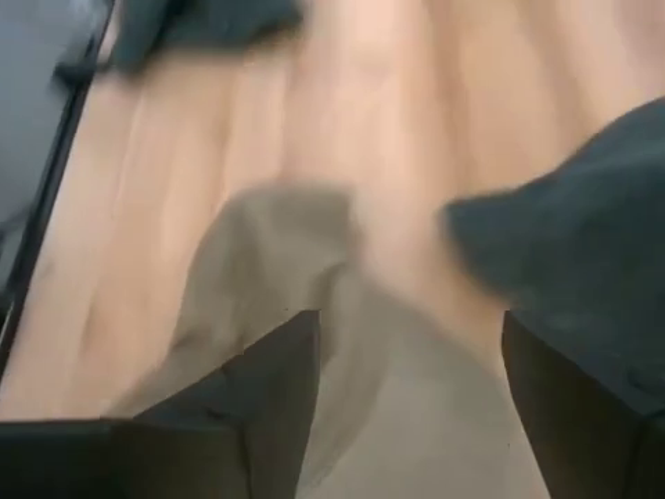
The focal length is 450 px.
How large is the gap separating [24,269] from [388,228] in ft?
0.91

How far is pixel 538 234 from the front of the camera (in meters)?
0.23

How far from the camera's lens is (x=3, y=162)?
41.4cm

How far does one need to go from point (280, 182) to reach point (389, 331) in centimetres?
15.5

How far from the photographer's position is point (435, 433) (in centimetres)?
20.5

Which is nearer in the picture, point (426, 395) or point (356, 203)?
point (426, 395)

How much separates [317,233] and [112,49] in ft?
1.11

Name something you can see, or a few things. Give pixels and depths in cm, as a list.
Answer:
- mid-table tan hat [281,279]: 24.3 cm

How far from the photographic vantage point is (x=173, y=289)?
1.054ft

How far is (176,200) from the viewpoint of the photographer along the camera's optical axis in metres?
0.35

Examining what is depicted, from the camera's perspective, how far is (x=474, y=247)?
24.6 cm

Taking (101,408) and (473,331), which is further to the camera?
(101,408)

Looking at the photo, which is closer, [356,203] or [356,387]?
[356,387]

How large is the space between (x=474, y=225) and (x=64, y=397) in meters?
0.28

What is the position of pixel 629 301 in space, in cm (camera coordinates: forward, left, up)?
(23.1, -16.3, -2.8)

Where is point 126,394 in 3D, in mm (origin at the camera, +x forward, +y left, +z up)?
(296, 129, -92)

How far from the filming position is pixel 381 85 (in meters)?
0.35

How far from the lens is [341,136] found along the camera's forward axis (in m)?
0.34
